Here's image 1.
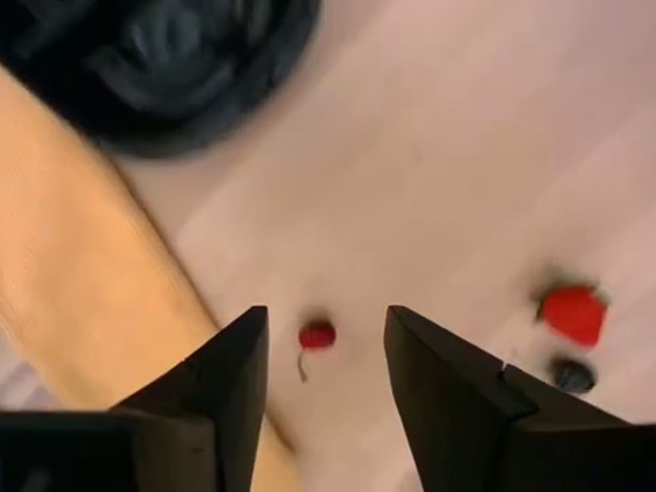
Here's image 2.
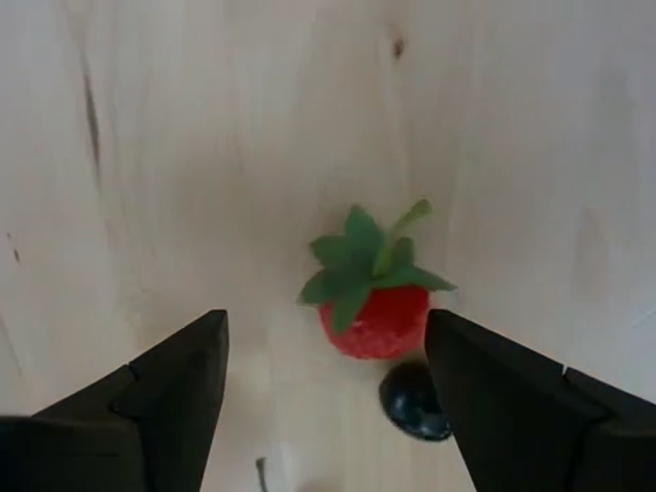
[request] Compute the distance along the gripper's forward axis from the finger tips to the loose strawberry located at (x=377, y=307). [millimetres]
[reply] 13
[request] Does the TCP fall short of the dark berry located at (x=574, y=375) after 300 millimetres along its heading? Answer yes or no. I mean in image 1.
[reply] No
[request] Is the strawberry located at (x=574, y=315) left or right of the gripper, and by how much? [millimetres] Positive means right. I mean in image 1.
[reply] 168
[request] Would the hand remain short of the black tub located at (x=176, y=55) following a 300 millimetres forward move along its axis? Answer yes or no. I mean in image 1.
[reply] No
